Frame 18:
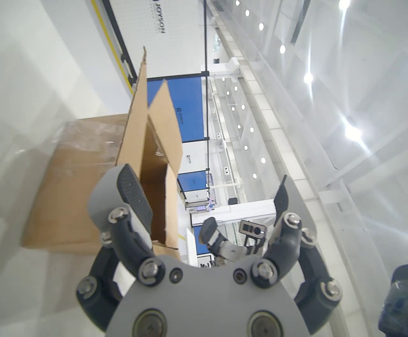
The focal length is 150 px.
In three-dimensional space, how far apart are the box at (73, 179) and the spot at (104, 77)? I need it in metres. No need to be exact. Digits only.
1.9
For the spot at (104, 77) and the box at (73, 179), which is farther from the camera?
spot at (104, 77)
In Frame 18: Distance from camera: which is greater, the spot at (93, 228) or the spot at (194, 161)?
spot at (194, 161)
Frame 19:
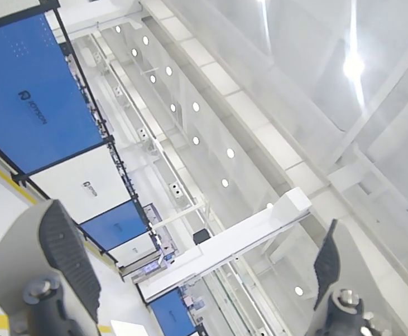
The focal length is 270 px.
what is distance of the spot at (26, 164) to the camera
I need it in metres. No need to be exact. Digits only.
2.8
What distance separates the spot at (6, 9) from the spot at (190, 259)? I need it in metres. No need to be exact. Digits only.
5.9
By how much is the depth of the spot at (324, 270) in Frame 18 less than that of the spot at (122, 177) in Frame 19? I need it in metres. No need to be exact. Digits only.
3.6
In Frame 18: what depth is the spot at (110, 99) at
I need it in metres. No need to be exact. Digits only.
1.6
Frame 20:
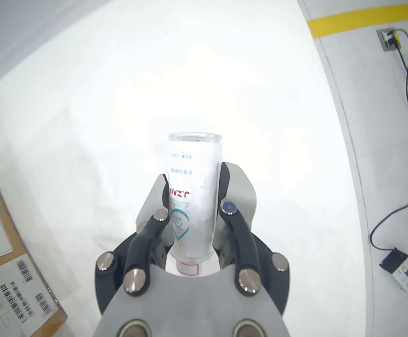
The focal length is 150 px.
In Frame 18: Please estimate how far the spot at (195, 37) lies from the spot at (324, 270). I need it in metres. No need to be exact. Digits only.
2.4
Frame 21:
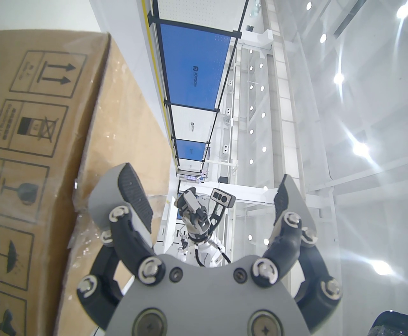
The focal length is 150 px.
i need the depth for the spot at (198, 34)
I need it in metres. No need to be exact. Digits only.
1.9
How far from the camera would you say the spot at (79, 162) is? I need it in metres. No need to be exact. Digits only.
0.1
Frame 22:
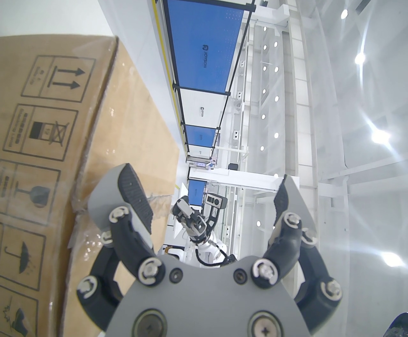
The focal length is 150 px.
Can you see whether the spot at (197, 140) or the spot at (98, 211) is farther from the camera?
spot at (197, 140)
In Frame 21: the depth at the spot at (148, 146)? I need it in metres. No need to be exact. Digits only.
0.2
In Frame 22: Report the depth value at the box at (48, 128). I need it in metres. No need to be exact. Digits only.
0.1
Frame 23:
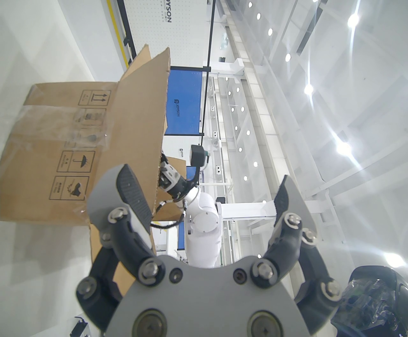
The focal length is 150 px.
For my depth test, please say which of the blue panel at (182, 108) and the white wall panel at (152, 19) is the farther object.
blue panel
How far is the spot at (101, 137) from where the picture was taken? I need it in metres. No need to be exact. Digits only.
0.2
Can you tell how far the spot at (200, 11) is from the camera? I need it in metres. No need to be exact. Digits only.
1.6
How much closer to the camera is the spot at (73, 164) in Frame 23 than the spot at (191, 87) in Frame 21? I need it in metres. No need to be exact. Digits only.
2.5
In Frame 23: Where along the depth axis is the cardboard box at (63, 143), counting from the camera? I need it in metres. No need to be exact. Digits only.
0.2
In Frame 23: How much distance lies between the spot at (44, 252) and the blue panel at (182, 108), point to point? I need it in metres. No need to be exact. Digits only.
2.9
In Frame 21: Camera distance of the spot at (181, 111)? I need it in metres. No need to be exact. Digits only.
3.3
